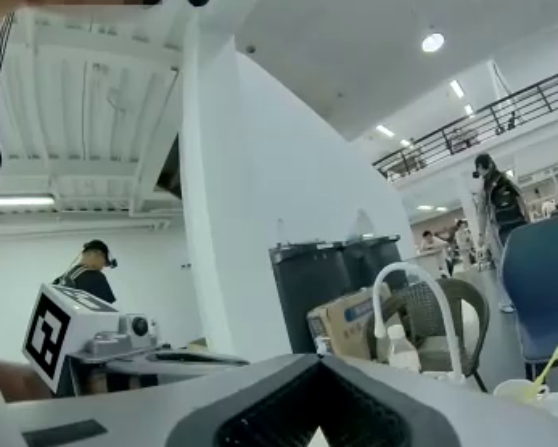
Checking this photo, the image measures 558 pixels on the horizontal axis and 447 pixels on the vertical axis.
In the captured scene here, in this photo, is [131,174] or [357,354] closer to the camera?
[357,354]

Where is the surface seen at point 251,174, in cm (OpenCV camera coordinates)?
(-12.5, -22.1, 110.3)

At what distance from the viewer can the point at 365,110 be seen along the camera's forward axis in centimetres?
580.3

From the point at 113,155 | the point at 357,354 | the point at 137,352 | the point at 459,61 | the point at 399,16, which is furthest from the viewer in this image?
the point at 459,61

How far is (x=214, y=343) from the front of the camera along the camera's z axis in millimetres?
929

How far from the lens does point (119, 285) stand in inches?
143.30

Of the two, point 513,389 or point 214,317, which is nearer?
point 513,389

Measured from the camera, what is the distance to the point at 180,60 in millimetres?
1559

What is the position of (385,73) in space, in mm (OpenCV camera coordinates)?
(2389, -3637, 4948)

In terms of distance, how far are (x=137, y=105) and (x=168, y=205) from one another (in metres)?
2.111

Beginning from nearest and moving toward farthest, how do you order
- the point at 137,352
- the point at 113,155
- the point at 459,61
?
the point at 137,352, the point at 113,155, the point at 459,61

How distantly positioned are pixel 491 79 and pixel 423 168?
2891 mm

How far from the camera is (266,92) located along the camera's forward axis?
280.5 cm

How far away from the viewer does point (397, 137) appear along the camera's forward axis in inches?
237.33

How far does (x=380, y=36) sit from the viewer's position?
417.3cm

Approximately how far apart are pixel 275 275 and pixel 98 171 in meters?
2.700

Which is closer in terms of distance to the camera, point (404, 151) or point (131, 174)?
point (131, 174)

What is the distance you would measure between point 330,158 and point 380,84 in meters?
3.744

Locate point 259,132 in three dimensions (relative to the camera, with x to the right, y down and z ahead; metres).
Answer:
(-0.202, -0.888, 2.345)

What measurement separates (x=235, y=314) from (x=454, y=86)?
6.904 metres

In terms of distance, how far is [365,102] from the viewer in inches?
223.80

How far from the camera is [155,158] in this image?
2521mm

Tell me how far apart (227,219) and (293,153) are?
1.810 m
